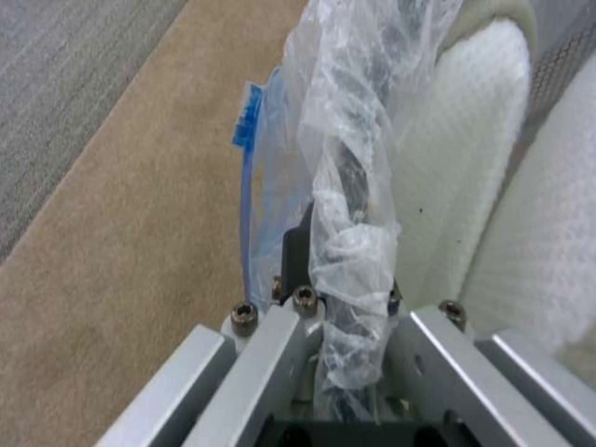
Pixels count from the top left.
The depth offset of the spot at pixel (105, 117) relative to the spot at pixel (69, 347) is 174 millimeters.
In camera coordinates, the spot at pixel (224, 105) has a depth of 563 millimeters.
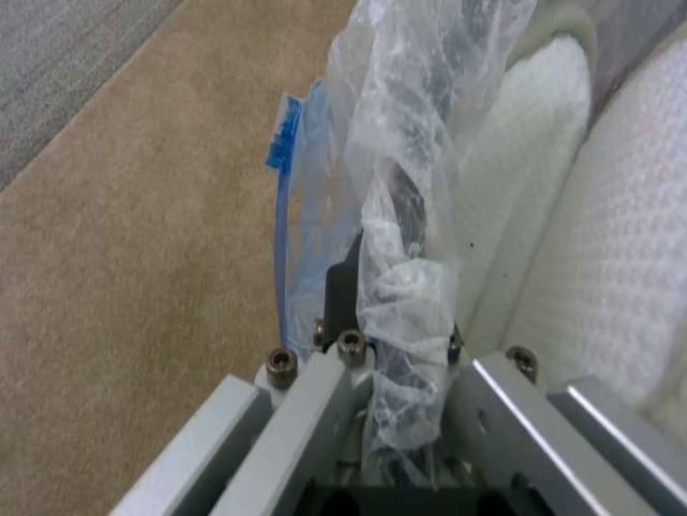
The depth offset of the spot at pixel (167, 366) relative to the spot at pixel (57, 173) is -96 millimeters.
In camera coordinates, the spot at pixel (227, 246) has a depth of 469 millimeters.
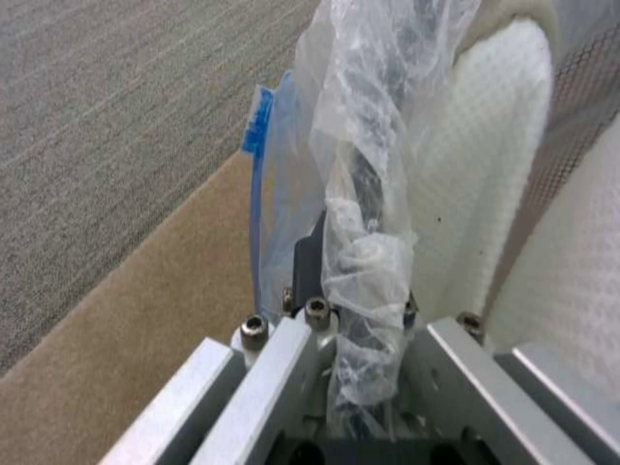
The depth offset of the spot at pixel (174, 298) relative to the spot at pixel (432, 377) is 335 millimeters.
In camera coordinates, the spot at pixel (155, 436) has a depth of 63 millimeters.
